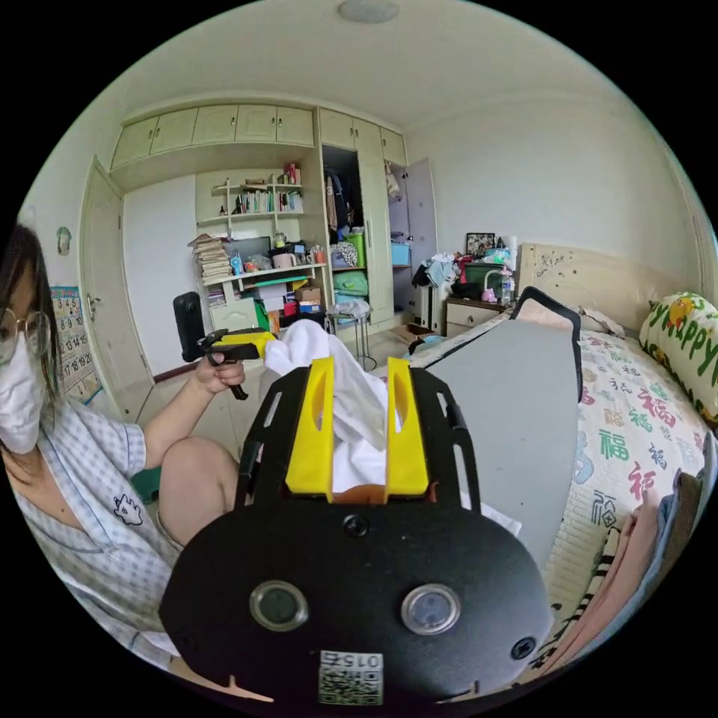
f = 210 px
Measured from the camera, the spot at pixel <263, 304> is 2.6 m away.
The vector from the spot at pixel <277, 221> to the spot at pixel <263, 304> has a length of 1.3 m.
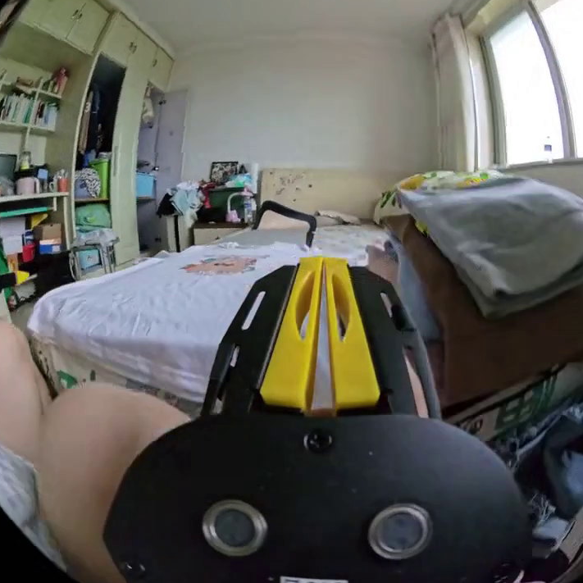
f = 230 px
Measured from the camera, the spot at pixel <263, 107> is 2.7 m away.
The vector from the spot at pixel <357, 107> to the spot at pixel <241, 208> has a length of 2.2 m.
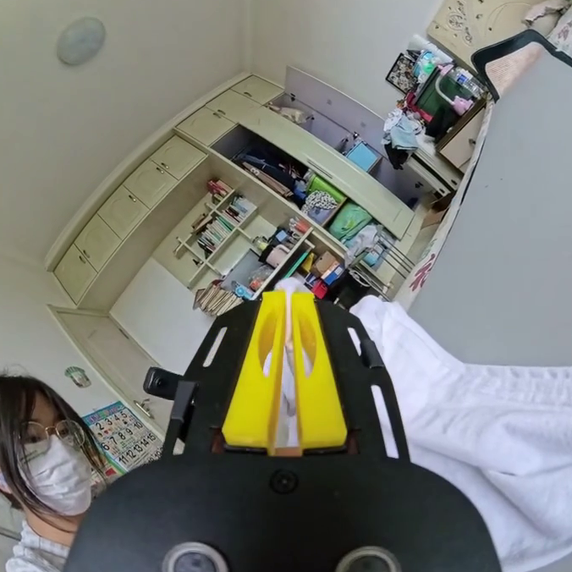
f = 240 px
Measured from the camera, the spot at pixel <405, 100> is 1.8 m away.
The vector from the spot at pixel <419, 186> to the spot at pixel <139, 203> has a length of 3.9 m.
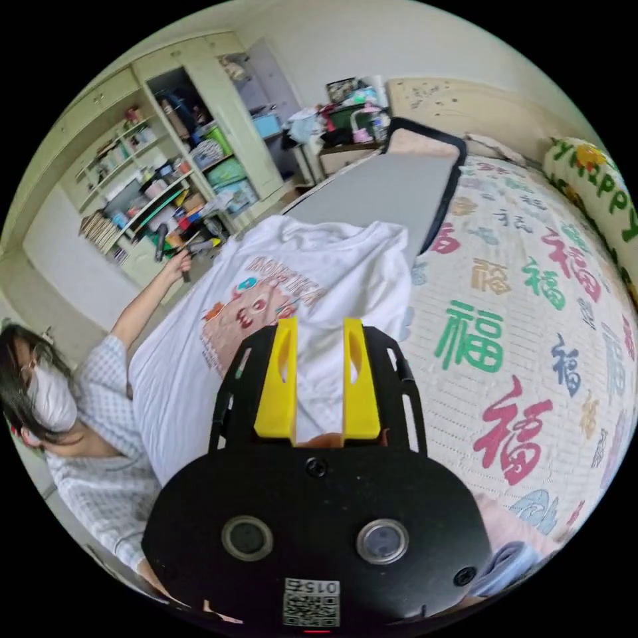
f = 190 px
Measured from the camera, the spot at pixel <327, 270> is 0.4 m away.
The vector from the spot at pixel <178, 292> to the spot at pixel <387, 251> has a length of 2.8 m.
